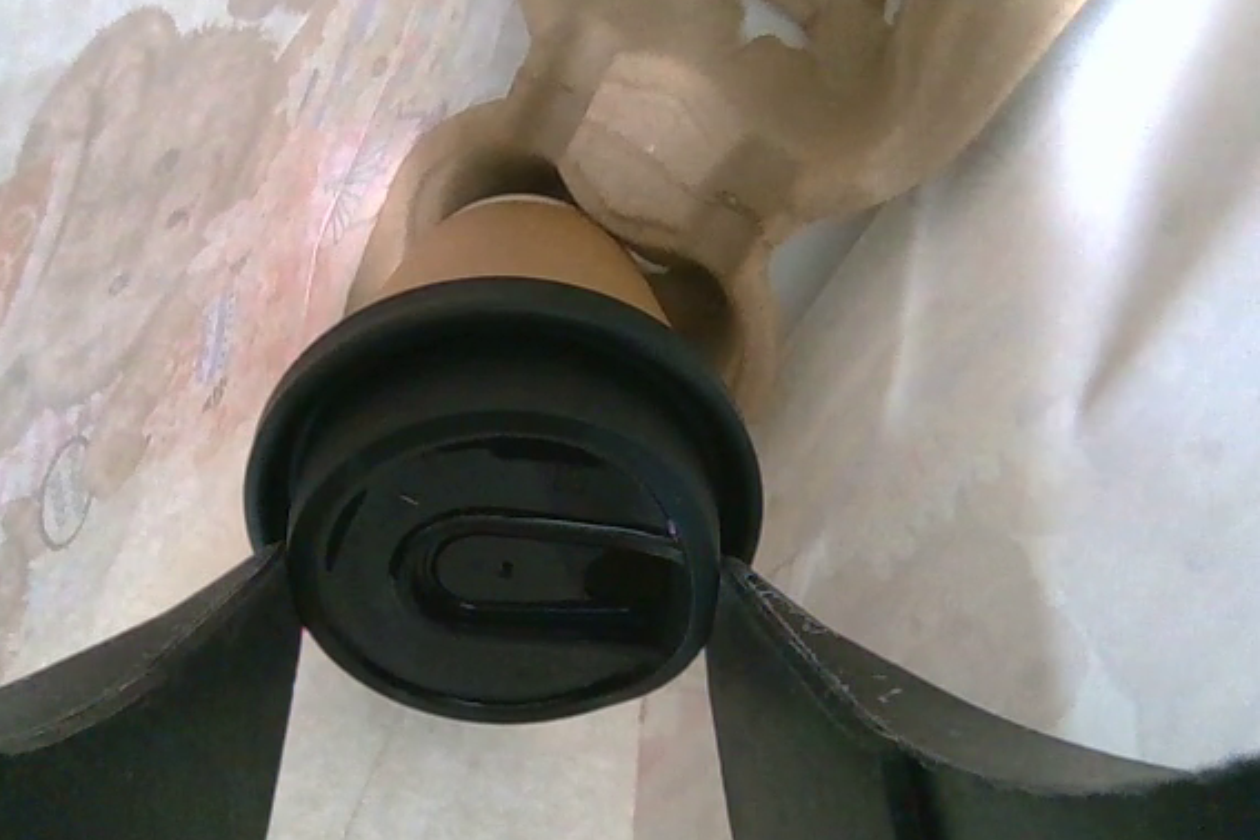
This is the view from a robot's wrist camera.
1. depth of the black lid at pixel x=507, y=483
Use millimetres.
Maybe 131 millimetres.
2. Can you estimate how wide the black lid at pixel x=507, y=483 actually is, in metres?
Looks like 0.076 metres.
